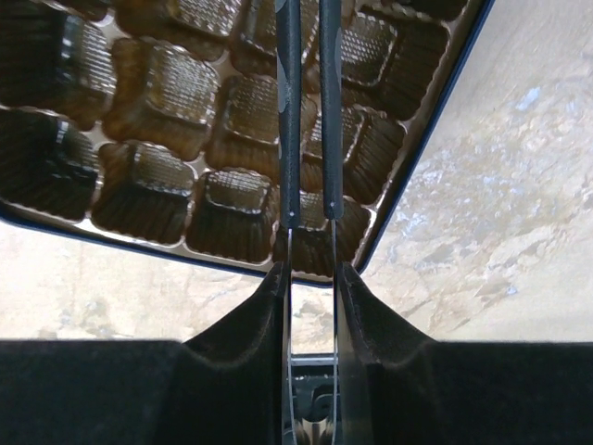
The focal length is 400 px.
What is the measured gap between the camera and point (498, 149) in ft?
0.81

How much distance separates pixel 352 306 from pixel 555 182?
23.3 cm

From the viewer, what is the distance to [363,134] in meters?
0.22

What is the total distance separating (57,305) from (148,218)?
12.5 cm

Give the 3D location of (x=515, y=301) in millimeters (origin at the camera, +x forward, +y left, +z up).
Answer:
(312, -176, -64)

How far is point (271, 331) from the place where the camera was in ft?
0.27

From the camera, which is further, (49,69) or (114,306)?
(114,306)

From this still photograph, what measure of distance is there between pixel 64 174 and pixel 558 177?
0.982 ft

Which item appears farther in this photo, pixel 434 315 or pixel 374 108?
pixel 434 315

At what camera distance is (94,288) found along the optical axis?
0.27 meters

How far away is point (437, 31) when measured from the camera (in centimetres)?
16.7

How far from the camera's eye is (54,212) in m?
0.19

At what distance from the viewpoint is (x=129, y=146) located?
0.21m

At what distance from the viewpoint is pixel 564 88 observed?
229mm

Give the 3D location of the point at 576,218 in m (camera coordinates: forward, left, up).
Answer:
(0.276, -0.201, 0.003)

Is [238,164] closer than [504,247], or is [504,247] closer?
[238,164]

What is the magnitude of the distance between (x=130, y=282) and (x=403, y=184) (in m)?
0.19
